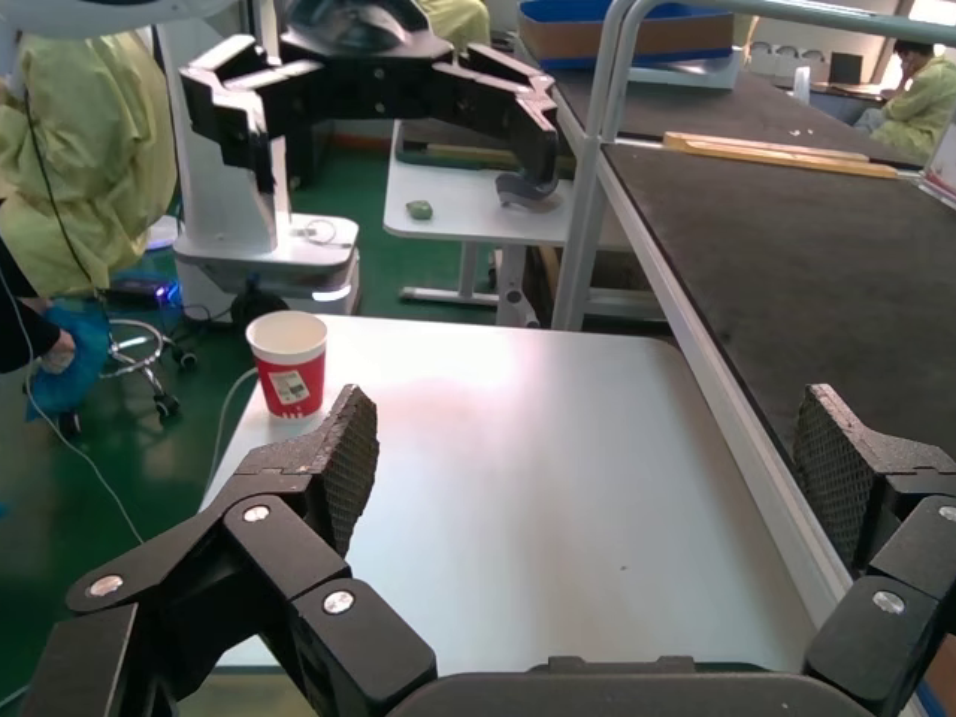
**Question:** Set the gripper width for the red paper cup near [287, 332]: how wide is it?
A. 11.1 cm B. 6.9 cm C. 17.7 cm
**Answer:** B.

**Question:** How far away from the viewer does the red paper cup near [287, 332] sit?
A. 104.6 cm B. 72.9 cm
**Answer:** B.

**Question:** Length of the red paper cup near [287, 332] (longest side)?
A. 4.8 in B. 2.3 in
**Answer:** A.

